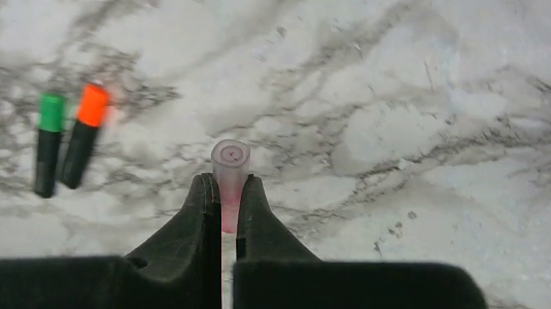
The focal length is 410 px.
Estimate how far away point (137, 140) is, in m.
0.37
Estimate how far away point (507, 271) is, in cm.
26.9
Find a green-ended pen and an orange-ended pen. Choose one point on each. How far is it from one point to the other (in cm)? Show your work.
Green-ended pen: at (53, 104), depth ≈ 39.0 cm
Orange-ended pen: at (92, 114), depth ≈ 37.2 cm
Difference across the image ≈ 4.7 cm
Depth difference = 39.0 - 37.2 = 1.8 cm
Straight-line distance = sqrt(difference across the image^2 + depth difference^2) = sqrt(4.7^2 + 1.8^2) = 5.0 cm
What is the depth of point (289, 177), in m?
0.32
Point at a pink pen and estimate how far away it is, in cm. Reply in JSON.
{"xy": [231, 156], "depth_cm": 13.3}
